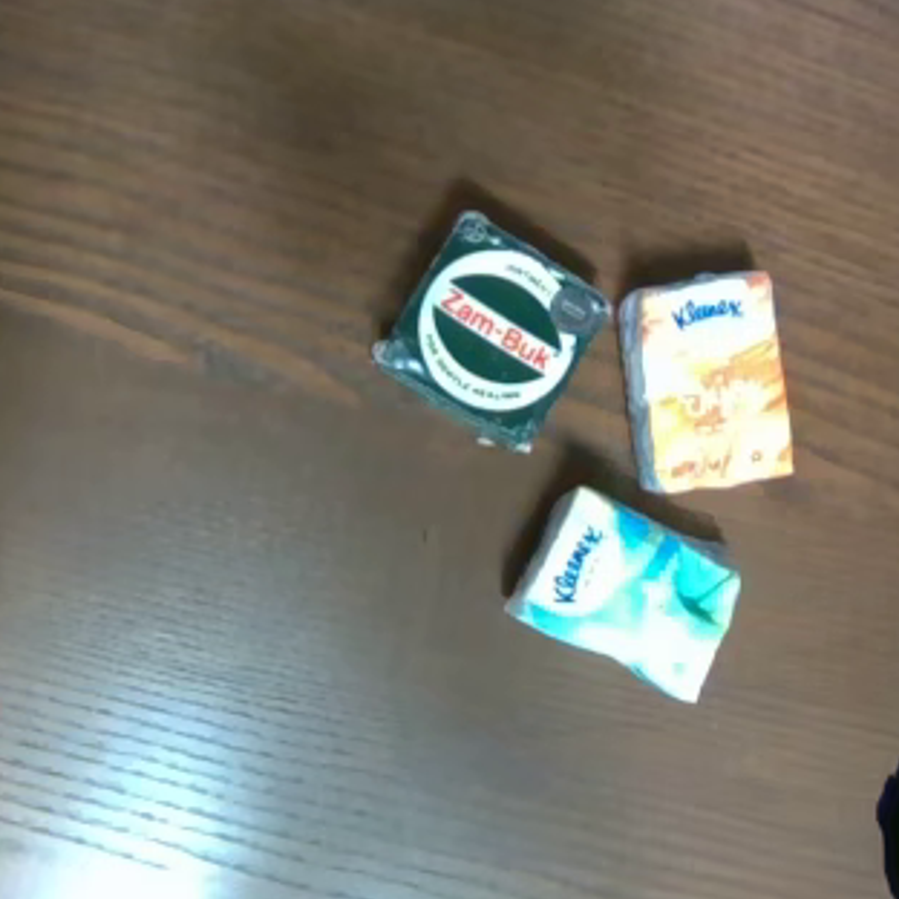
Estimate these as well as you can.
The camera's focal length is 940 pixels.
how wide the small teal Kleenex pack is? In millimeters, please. 48 millimetres
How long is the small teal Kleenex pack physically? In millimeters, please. 72 millimetres
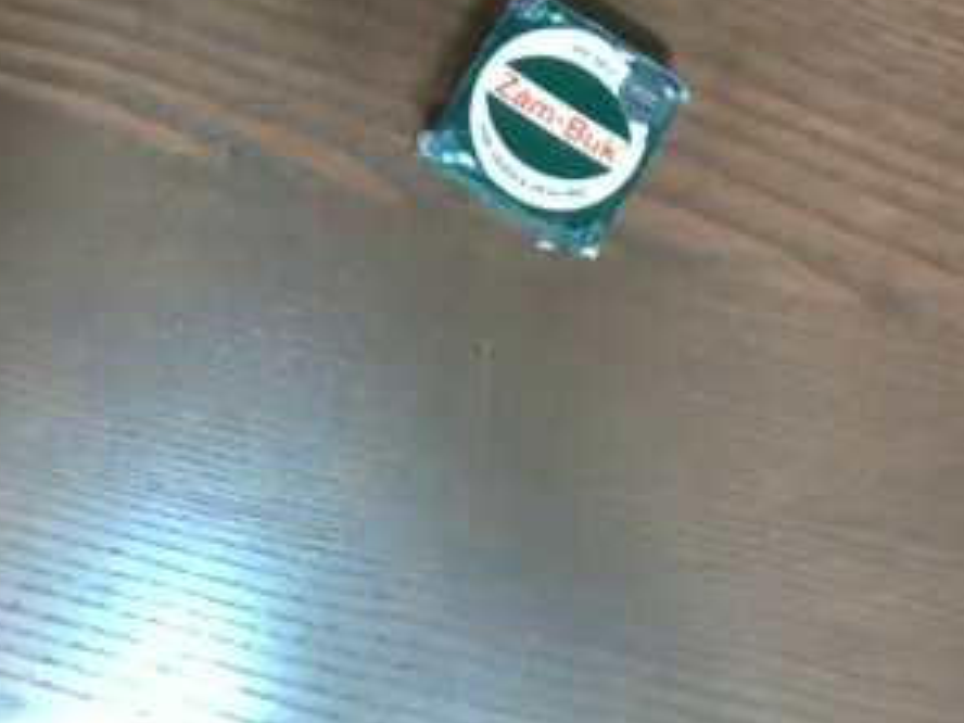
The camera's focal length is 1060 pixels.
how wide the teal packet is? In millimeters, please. 60 millimetres
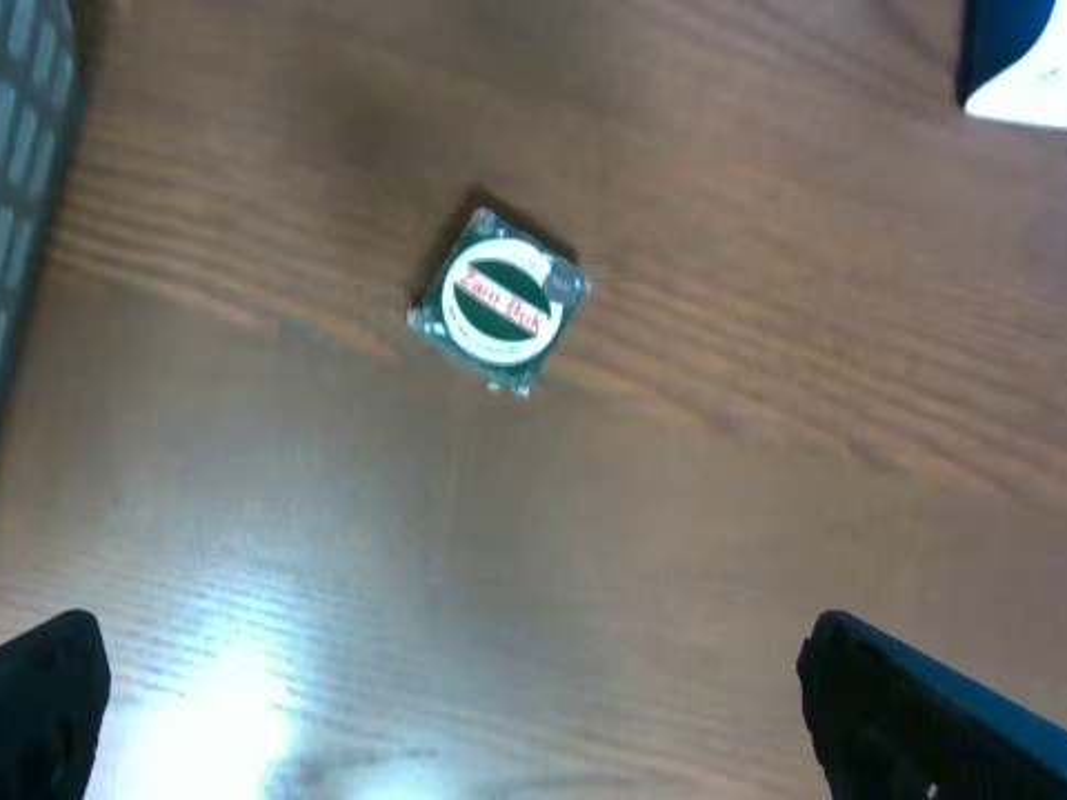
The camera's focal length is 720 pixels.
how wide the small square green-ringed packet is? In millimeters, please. 61 millimetres
